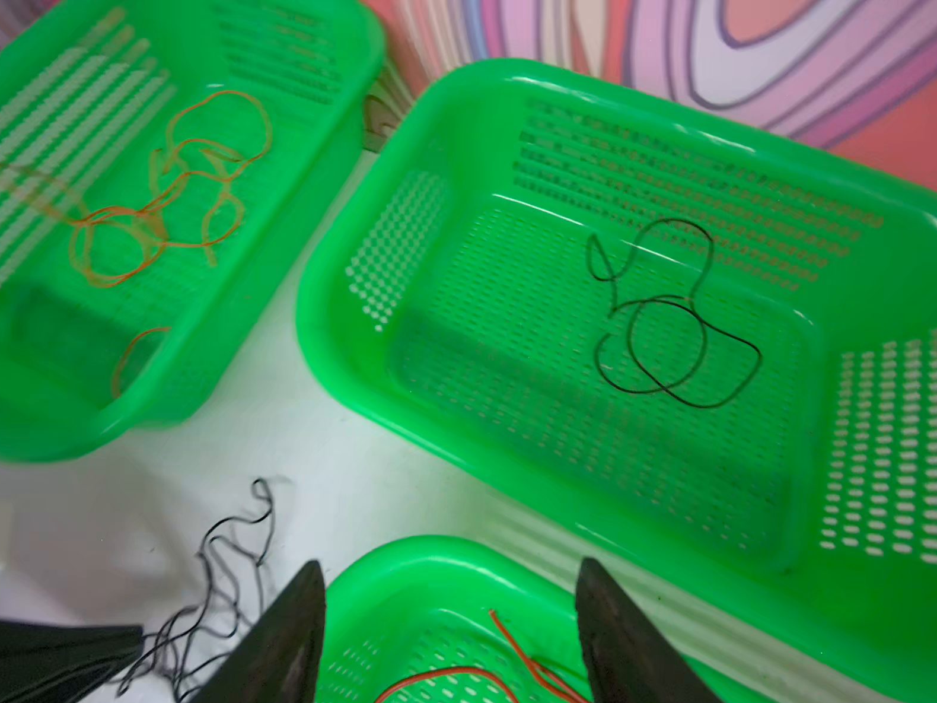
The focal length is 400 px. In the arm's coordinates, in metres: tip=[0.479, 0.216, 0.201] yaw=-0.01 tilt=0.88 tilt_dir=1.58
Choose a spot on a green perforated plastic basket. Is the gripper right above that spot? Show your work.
Green perforated plastic basket: pixel (413, 619)
Going straight down, the gripper lands at: (443, 563)
Error right in the image: about -0.019 m
Error up in the image: about -0.030 m
Image right, in the arm's axes = (cos(yaw), sin(yaw)) = (cos(-0.01), sin(-0.01)) = (1.000, -0.010)
Image up, in the arm's axes = (-sin(yaw), cos(yaw)) = (0.010, 1.000)
Move = error right * image right + error up * image up = -0.019 * (1.000, -0.010) + (-0.030) * (0.010, 1.000) = (-0.019, -0.030) m
Target = tip + move = (0.479, 0.216) + (-0.019, -0.030) = (0.460, 0.186) m
Distance to move = sqrt((-0.019)^2 + (-0.030)^2) = 0.036 m
Lined up (within 0.02 m)? 0.036 >= 0.02, so no
